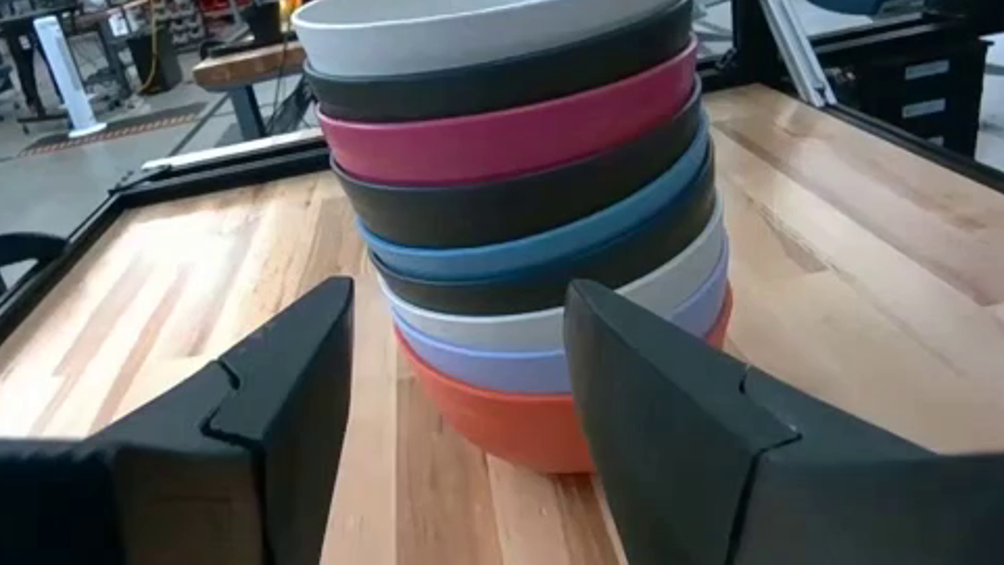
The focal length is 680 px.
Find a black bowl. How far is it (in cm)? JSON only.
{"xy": [518, 82], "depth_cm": 20.2}
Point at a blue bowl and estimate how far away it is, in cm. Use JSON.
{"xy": [458, 263], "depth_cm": 23.9}
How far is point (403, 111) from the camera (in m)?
0.215
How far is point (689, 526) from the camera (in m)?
0.068
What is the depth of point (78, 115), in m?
5.244
